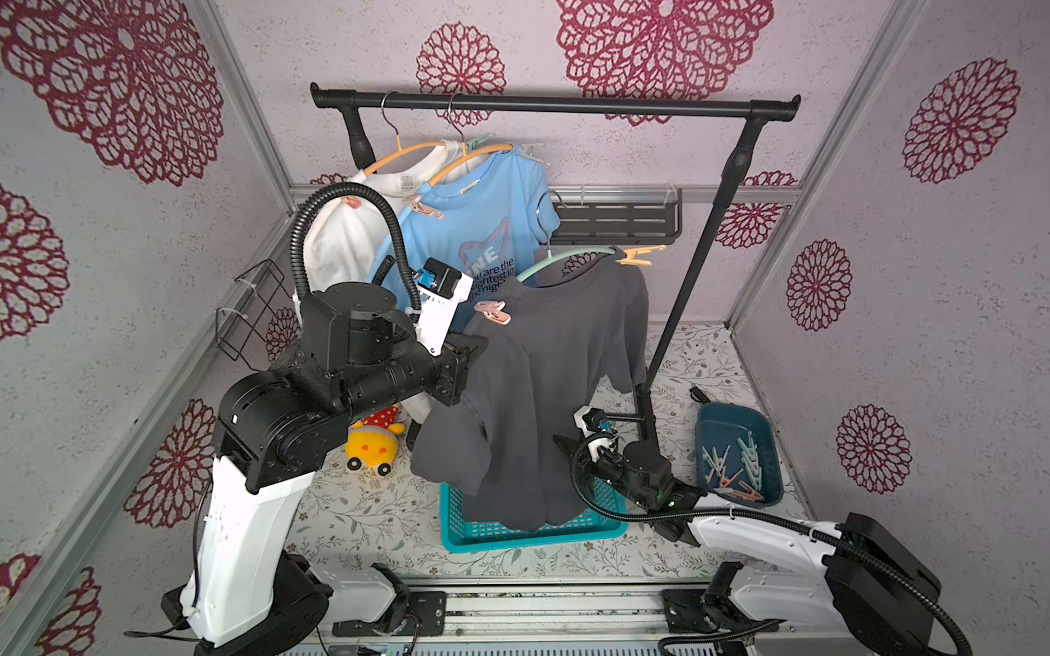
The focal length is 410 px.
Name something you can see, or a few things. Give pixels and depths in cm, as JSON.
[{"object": "mint green clothespin", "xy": [471, 146], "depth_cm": 69.3}]
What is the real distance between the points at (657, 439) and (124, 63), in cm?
113.8
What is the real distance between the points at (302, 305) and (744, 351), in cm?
125.4
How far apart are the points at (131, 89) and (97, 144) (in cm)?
11.2
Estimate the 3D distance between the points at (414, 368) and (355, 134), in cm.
42.3
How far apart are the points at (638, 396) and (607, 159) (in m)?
0.57
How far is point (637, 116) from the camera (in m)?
0.84
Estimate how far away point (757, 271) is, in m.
1.12
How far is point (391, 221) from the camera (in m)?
0.35
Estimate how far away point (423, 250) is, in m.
0.65
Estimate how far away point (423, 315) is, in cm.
40.8
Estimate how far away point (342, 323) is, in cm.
31.5
